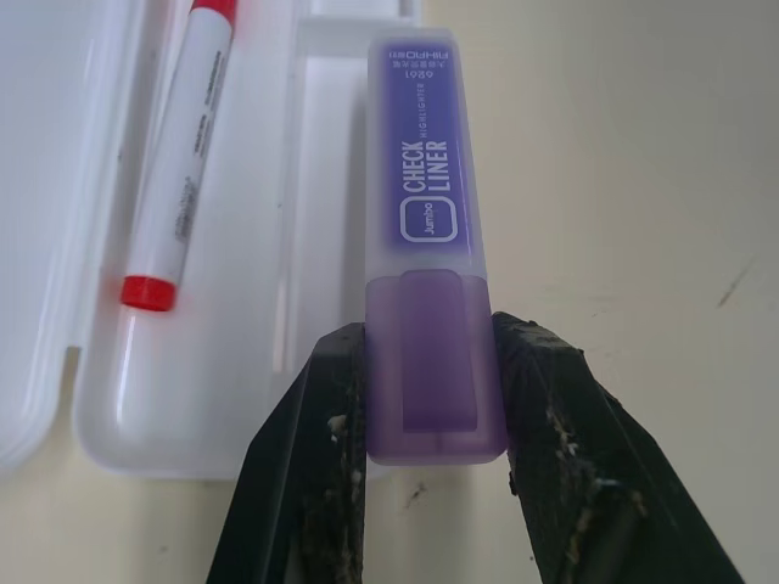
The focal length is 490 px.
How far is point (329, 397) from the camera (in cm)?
6.9
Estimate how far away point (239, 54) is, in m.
0.153
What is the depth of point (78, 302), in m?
0.125
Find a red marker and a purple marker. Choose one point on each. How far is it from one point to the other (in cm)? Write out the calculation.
Red marker: pixel (161, 236), depth: about 13.1 cm
Purple marker: pixel (433, 383), depth: about 8.4 cm
Difference across the image: about 7.6 cm
Depth difference = 13.1 - 8.4 = 4.7 cm
Straight-line distance = sqrt(difference across the image^2 + depth difference^2) = sqrt(7.6^2 + 4.7^2) = 8.9 cm
